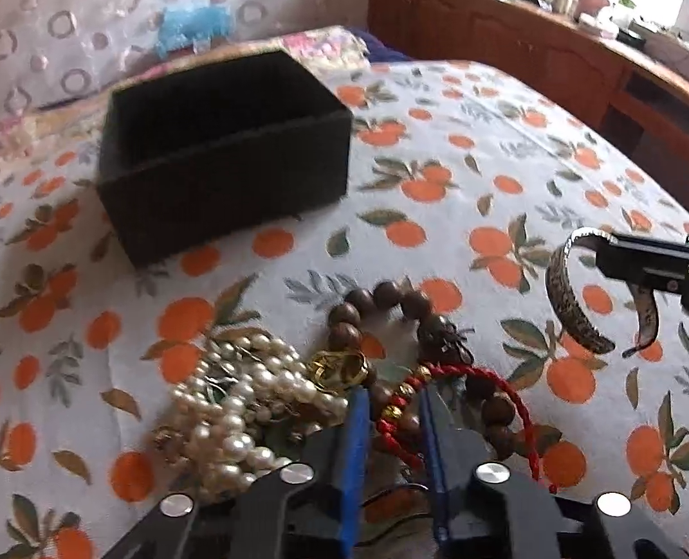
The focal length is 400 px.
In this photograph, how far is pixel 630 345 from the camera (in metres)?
0.167

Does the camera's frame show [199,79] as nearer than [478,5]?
Yes

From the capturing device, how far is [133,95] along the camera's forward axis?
224 mm

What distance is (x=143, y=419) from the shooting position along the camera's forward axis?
0.464ft

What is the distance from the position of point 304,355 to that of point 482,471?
0.104 metres

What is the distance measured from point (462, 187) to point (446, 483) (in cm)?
20.8

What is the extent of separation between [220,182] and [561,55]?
1.393 metres

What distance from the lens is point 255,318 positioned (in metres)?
0.175

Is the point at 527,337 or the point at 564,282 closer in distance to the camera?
the point at 564,282

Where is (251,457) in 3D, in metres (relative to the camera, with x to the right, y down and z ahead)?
(-0.030, 0.054, 0.111)

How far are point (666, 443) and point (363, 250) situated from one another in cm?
18.5

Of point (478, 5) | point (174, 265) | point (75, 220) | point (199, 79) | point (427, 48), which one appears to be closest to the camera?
point (174, 265)

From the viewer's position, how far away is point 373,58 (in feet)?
3.798

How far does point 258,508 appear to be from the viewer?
0.205ft

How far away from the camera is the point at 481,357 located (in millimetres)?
164

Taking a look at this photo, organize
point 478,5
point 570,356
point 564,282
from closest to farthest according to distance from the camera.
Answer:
point 564,282 < point 570,356 < point 478,5

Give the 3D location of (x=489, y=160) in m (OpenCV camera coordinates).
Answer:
(0.104, -0.089, 0.267)

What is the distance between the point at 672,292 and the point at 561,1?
1.703 metres

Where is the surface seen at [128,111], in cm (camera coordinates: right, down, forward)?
(-15.3, -11.6, 22.7)

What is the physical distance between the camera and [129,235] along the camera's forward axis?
0.571ft

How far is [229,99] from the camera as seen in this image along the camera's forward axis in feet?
0.846

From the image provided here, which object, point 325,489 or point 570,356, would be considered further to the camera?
point 570,356

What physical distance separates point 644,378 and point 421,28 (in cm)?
193.4
